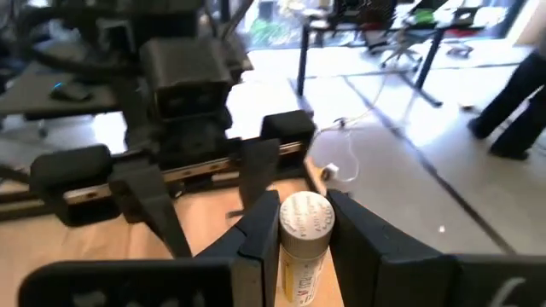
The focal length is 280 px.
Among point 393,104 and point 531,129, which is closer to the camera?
point 531,129

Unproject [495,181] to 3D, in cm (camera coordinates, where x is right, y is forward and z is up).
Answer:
(159.0, 200.6, -19.9)

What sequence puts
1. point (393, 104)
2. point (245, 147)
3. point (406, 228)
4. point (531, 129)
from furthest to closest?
point (393, 104) > point (531, 129) > point (406, 228) > point (245, 147)

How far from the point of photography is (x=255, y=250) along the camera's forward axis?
0.062 meters

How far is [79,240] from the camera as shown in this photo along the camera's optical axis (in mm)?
558

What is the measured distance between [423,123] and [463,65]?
1.799 m

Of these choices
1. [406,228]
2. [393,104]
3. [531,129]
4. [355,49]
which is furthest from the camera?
[355,49]

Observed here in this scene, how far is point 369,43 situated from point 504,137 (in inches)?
82.92

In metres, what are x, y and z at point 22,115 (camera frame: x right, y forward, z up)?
(-0.755, 0.805, 0.114)

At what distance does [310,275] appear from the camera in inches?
3.90

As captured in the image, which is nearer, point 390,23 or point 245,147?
point 245,147

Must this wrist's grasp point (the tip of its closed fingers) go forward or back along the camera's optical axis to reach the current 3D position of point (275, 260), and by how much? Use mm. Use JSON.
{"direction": "back", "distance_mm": 23}

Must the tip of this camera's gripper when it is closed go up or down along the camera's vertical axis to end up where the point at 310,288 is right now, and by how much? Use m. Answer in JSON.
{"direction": "down", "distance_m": 0.035}

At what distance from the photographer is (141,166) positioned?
0.167m

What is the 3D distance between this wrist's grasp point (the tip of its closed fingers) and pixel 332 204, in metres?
0.018

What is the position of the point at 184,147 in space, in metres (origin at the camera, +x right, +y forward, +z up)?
(-0.062, 0.181, 0.005)

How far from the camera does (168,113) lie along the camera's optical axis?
17.3 centimetres

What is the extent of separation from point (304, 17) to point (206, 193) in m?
1.950

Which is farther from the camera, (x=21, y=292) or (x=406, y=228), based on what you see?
(x=406, y=228)

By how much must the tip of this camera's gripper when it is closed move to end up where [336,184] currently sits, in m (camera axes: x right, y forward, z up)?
(0.385, 1.777, -0.189)

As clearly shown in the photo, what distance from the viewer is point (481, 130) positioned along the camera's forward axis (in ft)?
7.883

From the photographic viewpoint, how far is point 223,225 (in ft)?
1.986

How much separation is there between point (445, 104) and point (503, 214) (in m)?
1.406

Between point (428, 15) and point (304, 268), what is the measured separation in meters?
2.821

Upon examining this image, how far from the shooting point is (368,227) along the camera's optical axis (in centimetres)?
7.3

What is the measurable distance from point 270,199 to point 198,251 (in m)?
0.519

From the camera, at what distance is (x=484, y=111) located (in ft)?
7.655
